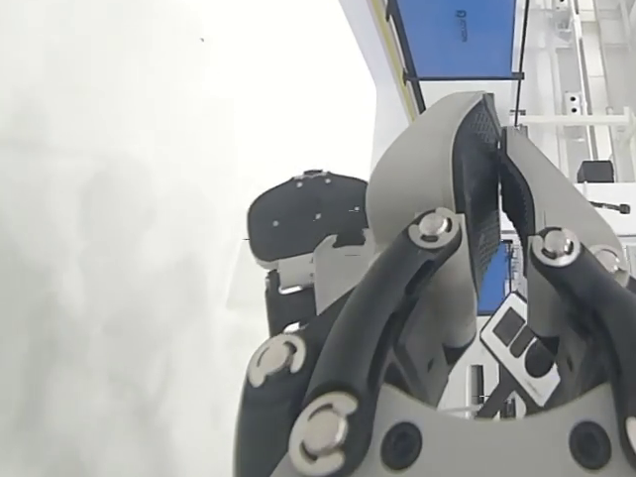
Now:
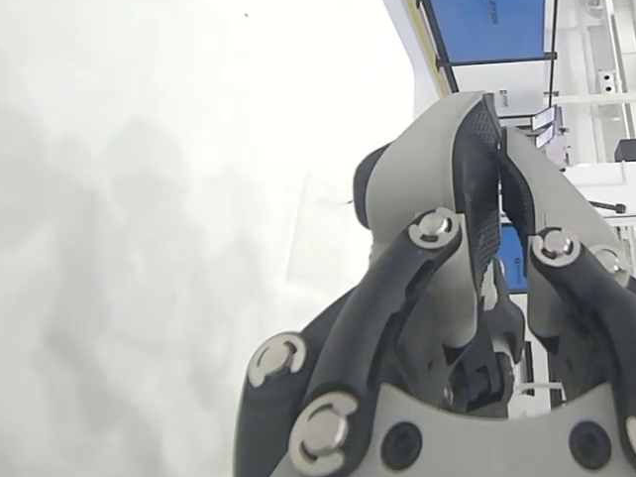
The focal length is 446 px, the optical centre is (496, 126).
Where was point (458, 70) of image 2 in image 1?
[425, 85]
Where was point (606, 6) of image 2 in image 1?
[575, 29]
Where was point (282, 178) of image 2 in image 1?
[235, 196]
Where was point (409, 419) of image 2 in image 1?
on the gripper
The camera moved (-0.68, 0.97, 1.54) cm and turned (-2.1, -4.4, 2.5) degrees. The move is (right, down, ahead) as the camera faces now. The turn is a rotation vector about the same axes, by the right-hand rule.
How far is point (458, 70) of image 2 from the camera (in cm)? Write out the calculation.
In image 1: (425, 85)
Lens distortion: small
Corrected for the turn = (425, 85) rotated by (2.1, 4.4, -2.5) degrees = (457, 71)
Parallax in x = 457 − 458 = -1 px, too small to triangulate
Estimated depth ≈ 359.8 cm
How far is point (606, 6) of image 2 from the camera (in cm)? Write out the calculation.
In image 1: (575, 29)
Lens distortion: small
Corrected for the turn = (575, 29) rotated by (2.1, 4.4, -2.5) degrees = (607, 6)
Parallax in x = 607 − 606 = 1 px, too small to triangulate
Estimated depth ≈ 505.5 cm
